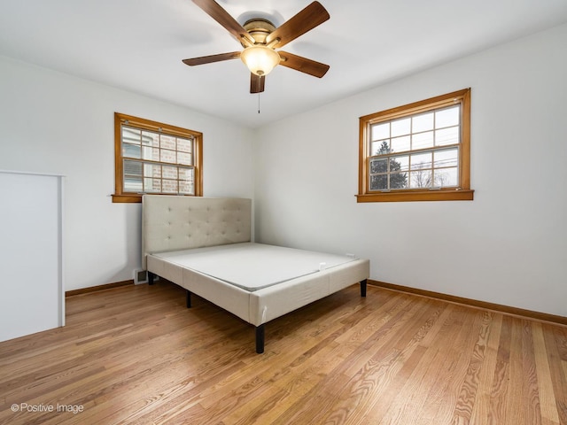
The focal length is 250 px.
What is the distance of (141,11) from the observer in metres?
1.89

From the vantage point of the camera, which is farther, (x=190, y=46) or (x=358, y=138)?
(x=358, y=138)

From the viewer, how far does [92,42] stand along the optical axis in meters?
2.25

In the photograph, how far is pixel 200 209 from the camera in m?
3.69

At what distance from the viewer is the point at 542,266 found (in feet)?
7.18

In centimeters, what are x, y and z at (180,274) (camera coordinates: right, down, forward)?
(-105, 63, 251)

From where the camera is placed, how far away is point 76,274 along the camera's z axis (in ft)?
9.45

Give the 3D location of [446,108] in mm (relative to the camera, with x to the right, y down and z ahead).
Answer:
(1793, -1148, 2723)

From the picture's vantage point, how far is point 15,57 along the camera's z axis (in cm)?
249

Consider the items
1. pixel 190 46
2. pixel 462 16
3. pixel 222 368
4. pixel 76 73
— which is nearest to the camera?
pixel 222 368

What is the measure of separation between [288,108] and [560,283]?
361 centimetres

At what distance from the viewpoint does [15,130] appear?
253cm

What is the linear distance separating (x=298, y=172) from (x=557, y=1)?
299 cm

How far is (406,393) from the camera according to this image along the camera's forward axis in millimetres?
1363

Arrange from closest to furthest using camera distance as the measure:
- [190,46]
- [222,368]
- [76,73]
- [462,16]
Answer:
[222,368] < [462,16] < [190,46] < [76,73]

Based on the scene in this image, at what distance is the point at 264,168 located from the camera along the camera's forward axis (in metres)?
4.61

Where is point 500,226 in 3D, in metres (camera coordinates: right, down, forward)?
(2.08, 0.13, 2.36)

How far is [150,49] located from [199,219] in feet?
6.97

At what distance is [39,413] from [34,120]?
2814 mm

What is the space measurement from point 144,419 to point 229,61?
290cm

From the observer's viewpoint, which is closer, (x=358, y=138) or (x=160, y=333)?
(x=160, y=333)

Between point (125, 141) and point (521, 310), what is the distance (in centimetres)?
478
